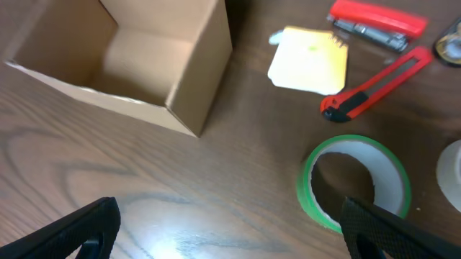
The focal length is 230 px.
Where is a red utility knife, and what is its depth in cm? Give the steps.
Position in the image: (343, 105)
Endpoints: (324, 116), (431, 57)
Size in pixels = √((431 − 324)² + (116 − 57)²) = 122 px
Physical size ≈ 14.7 cm
Distance from the camera = focal length × physical size ÷ size in pixels = 230 × 14.7 ÷ 122 = 27.7 cm
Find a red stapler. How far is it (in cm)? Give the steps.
Position in the image: (386, 25)
Endpoints: (330, 11), (417, 36)
Size in pixels = √((417 − 330)² + (36 − 11)²) = 91 px
Physical size ≈ 10.3 cm
Distance from the camera = focal length × physical size ÷ size in pixels = 230 × 10.3 ÷ 91 = 26.0 cm
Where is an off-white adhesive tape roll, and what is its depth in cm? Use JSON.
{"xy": [449, 164], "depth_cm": 23.0}
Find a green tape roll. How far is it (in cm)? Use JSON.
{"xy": [365, 150], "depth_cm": 23.0}
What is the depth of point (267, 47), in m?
0.315
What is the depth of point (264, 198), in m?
0.258
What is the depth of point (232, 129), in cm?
28.7
